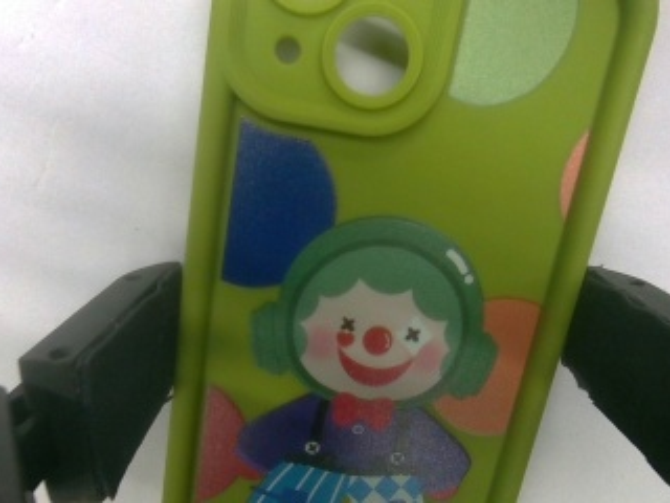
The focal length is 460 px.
Input: I want to know how far the lime-green phone case at column 413, row 158 is from the camera. Use millimeters. Number only.
Output: 83
Input: How far is the lime-green phone case at column 413, row 158 located from the point at column 47, row 250? Use millimeters. Number only.
Output: 78
Input: Where along the depth axis is the point at column 595, row 363, counting from the camera? Use millimeters. Number only.
Output: 80
Input: Depth to the point at column 183, row 330, please. Use millimeters. Number only.
Output: 81
